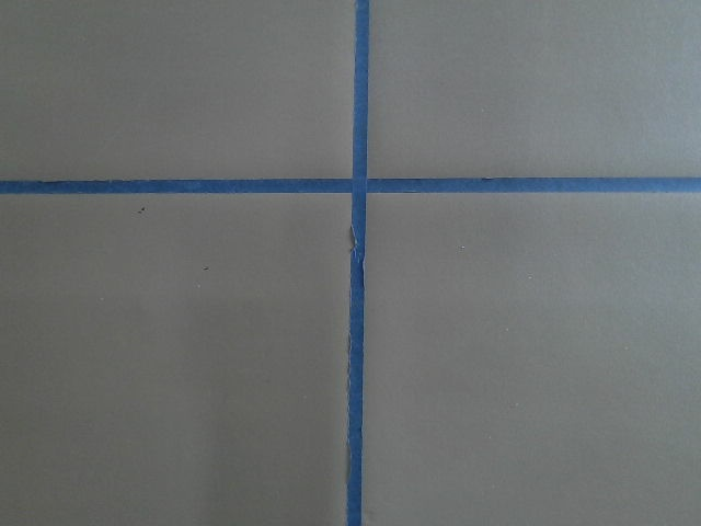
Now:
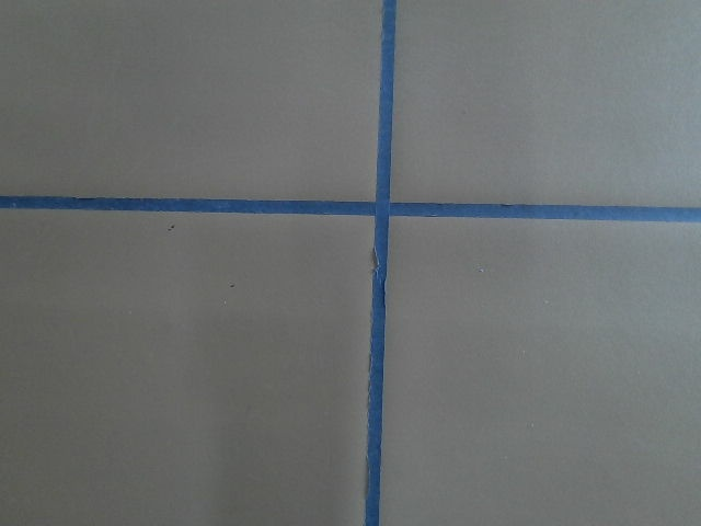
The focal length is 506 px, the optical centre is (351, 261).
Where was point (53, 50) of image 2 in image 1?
[14, 28]
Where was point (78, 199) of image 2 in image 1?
[44, 183]
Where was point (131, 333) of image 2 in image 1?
[103, 320]
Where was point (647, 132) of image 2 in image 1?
[632, 99]
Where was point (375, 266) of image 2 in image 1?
[352, 245]
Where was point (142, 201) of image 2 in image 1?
[111, 183]
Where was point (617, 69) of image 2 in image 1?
[600, 35]
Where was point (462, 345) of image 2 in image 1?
[444, 325]
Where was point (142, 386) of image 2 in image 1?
[116, 374]
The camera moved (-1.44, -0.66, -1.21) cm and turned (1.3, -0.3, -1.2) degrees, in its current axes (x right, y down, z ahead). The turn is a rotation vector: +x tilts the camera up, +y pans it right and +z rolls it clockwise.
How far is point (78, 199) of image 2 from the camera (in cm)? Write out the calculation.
In image 1: (44, 183)
Lens distortion: small
Without the rotation = (44, 183) rotated by (-1.3, 0.3, 1.2) degrees = (50, 189)
Disparity in x = 50 − 78 = -28 px
Pixels from centre = 50 − 351 = -301 px
Depth = (focal length × move right − pixels from centre × move ahead) ÷ disparity = (506 × (-1.44) − (-301) × (-1.21)) ÷ (-28) = (-728.64 − 364.21) ÷ (-28) = -1092.85 ÷ (-28) = 39.0 cm
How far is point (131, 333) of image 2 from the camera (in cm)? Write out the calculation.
In image 1: (103, 320)
Lens distortion: small
Without the rotation = (103, 320) rotated by (-1.3, 0.3, 1.2) degrees = (104, 326)
Disparity in x = 104 − 131 = -27 px
Pixels from centre = 104 − 351 = -247 px
Depth = (focal length × move right − pixels from centre × move ahead) ÷ disparity = (506 × (-1.44) − (-247) × (-1.21)) ÷ (-27) = (-728.64 − 298.87) ÷ (-27) = -1027.51 ÷ (-27) = 38.1 cm
